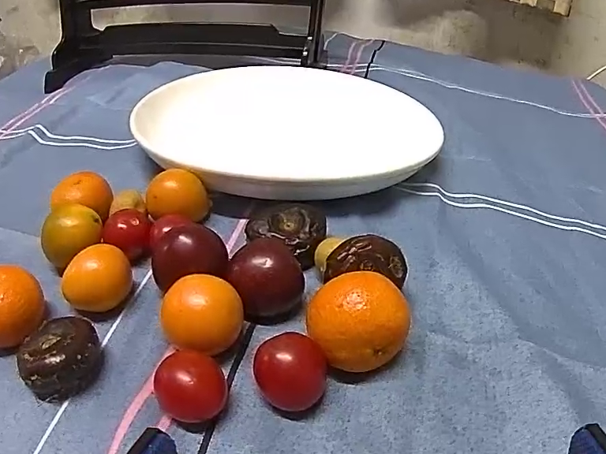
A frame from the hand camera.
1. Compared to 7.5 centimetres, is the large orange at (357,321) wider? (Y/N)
N.
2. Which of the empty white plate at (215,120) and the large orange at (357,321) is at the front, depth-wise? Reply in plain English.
Should be the large orange.
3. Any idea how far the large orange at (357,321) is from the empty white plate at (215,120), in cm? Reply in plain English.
Close to 29.6 centimetres.
